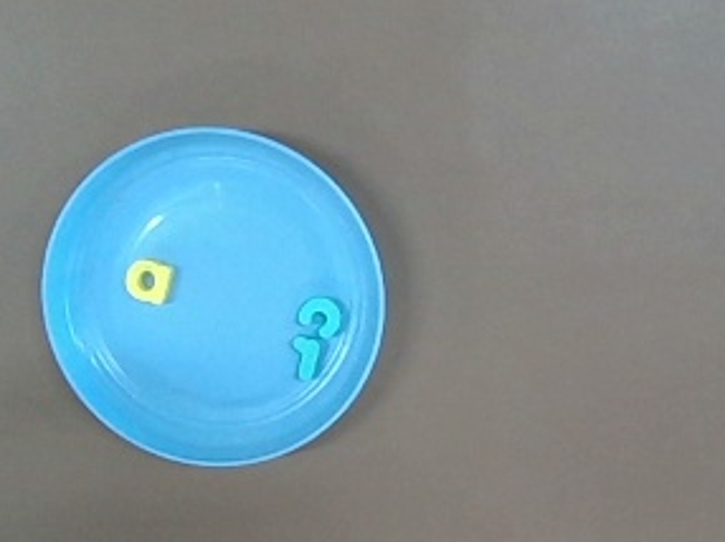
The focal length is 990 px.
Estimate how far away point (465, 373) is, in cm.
59.7
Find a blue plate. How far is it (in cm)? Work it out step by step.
Position in the image: (211, 282)
Endpoints: (44, 297), (384, 297)
Span in the image = 384 − 44 = 340 px
True span ≈ 19.6 cm
Depth = focal length × true span / span in the image = 990 × 19.6 / 340 = 57.1 cm
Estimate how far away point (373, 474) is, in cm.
61.1
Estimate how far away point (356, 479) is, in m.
0.61
